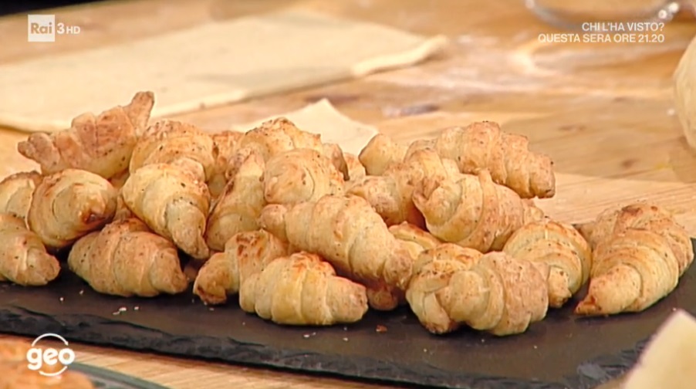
[request] Depth of the point at <647, 295> from the viewer?
[reply] 877 millimeters
[request] From this vantage point, how far off is the baked croissant at <476, 157>?
[reply] 925 millimeters
[request] farther from camera: the point at <525, 242> or the point at <392, 101>?
[reply] the point at <392, 101>
[request] Quick check: how far is the point at <647, 295> from the baked croissant at <476, 157>?
[reply] 111 millimeters
[request] Straight-line distance, the point at <525, 242> to the point at <392, 101>?
[reply] 347 millimeters
[request] Depth to the point at <410, 320>, please.
[reply] 877 millimeters
